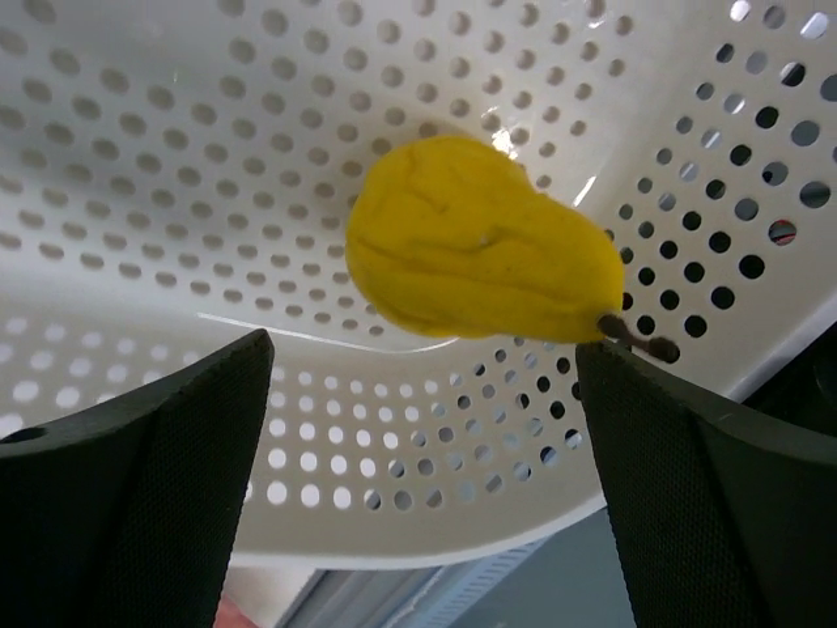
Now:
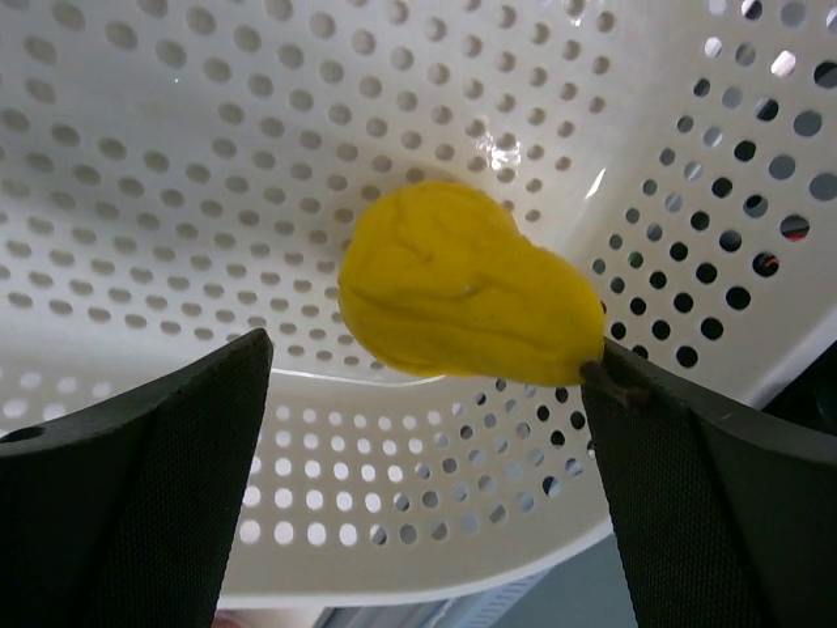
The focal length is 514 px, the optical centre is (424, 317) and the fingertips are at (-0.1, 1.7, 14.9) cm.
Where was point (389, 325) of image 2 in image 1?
[397, 277]
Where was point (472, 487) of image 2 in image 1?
[469, 456]
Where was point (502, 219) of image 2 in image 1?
[518, 174]
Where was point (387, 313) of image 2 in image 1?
[397, 265]
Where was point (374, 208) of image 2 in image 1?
[385, 160]
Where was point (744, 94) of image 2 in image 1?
[770, 59]
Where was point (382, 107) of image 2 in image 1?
[399, 55]
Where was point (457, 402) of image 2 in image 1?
[455, 372]
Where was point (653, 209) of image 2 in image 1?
[666, 179]
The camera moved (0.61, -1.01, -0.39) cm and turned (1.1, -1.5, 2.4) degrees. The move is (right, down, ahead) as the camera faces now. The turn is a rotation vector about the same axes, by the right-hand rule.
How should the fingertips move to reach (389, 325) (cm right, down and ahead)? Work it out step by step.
Same point in image 1: (397, 277)
Lens distortion: small
Without the rotation = (397, 277) rotated by (-1.1, 1.5, -2.4) degrees = (409, 288)
Parallax in y = 288 - 325 = -37 px
Pixels from centre = 288 - 317 = -29 px
Depth = (focal length * move down - pixels from centre * move ahead) / parallax = (514 * (-1.01) - (-29) * (-0.39)) / (-37) = (-519.14 - 11.31) / (-37) = -530.45 / (-37) = 14.3 cm
Right of the camera = (x - centre x) * depth / focal length = (389 - 424) * 14.3 / 514 = -1.0 cm
Down from the camera = (y - centre y) * depth / focal length = (325 - 317) * 14.3 / 514 = 0.2 cm
From the fingertips = (right, down, depth) - fingertips = (-1.0, 0.2, 14.3) - (-0.1, 1.7, 14.9) = (-0.9, -1.5, -0.6) cm
If I closed now, would that point be between the fingertips? maybe
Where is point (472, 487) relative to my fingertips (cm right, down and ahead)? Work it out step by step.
Same point in image 1: (469, 456)
Lens distortion: small
Without the rotation = (469, 456) rotated by (-1.1, 1.5, -2.4) degrees = (489, 465)
Parallax in y = 465 - 487 = -22 px
Pixels from centre = 465 - 317 = 148 px
Depth = (focal length * move down - pixels from centre * move ahead) / parallax = (514 * (-1.01) - 148 * (-0.39)) / (-22) = (-519.14 - (-57.72)) / (-22) = -461.42 / (-22) = 21.0 cm
Right of the camera = (x - centre x) * depth / focal length = (472 - 424) * 21.0 / 514 = 2.0 cm
Down from the camera = (y - centre y) * depth / focal length = (487 - 317) * 21.0 / 514 = 6.9 cm
From the fingertips = (right, down, depth) - fingertips = (2.0, 6.9, 21.0) - (-0.1, 1.7, 14.9) = (2.1, 5.2, 6.1) cm
If I closed now, would that point be between the fingertips? no
